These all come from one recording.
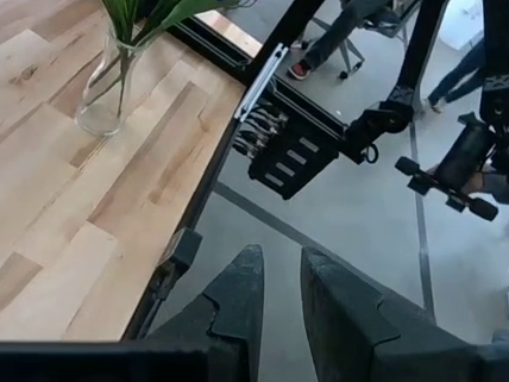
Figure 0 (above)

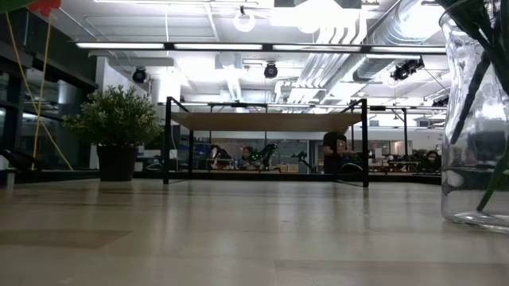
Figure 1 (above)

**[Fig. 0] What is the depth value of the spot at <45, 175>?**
17.2 inches

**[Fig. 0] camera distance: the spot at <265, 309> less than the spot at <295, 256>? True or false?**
true

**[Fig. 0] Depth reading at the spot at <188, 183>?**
21.4 inches

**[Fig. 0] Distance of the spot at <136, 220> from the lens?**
18.3 inches

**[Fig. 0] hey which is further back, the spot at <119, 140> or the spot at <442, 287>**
the spot at <442, 287>

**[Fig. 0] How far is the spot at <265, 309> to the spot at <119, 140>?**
45.9 inches

